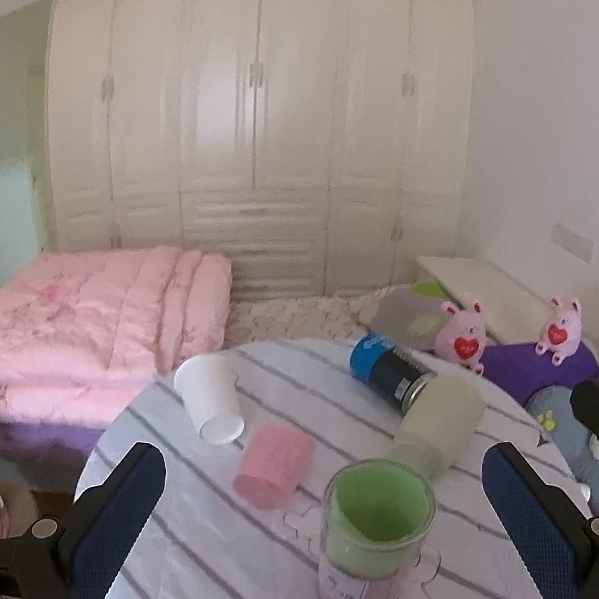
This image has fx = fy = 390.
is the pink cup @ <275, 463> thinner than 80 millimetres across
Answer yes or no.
yes
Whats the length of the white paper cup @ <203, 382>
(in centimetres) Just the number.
10.3
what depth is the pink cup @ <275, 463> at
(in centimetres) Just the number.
32.6
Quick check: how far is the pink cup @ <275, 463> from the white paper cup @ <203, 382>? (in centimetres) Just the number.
13.4
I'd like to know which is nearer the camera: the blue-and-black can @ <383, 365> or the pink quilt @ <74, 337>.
blue-and-black can
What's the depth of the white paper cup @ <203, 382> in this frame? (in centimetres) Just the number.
40.5
